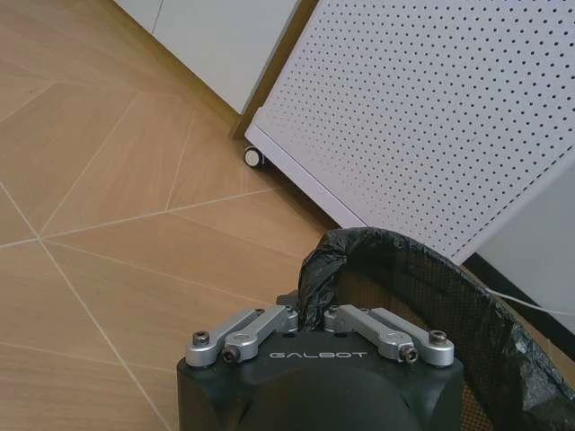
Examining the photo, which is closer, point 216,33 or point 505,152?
point 505,152

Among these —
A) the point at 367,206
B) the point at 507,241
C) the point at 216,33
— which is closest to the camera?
the point at 367,206

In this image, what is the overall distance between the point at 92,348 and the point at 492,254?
1107mm

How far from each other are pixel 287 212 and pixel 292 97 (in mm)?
255

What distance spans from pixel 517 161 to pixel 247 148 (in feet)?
1.870

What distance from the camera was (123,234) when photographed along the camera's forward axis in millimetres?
519

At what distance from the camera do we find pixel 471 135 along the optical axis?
0.605 metres

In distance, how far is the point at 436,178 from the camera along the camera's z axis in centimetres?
64.9

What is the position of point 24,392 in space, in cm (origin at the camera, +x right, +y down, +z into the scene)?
(-24.5, 16.0, 32.3)

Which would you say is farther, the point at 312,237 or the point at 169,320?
the point at 312,237

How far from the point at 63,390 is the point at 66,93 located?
607 mm

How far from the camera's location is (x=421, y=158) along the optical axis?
656 mm

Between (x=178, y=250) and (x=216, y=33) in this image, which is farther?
(x=216, y=33)

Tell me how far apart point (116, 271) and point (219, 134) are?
0.550m

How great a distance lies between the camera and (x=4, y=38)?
73.9 cm

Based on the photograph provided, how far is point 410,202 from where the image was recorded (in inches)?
26.83

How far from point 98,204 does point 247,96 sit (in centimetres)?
47.3

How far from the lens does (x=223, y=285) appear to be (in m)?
0.548

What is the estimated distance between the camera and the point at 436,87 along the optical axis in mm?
619

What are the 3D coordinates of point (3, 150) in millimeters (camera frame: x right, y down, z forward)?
(-425, -104, 518)

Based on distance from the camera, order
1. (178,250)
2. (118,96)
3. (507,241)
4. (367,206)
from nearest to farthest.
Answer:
1. (178,250)
2. (367,206)
3. (118,96)
4. (507,241)

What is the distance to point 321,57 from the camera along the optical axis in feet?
2.365

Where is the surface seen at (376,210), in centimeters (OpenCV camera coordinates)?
(17.8, -2.0, 71.9)
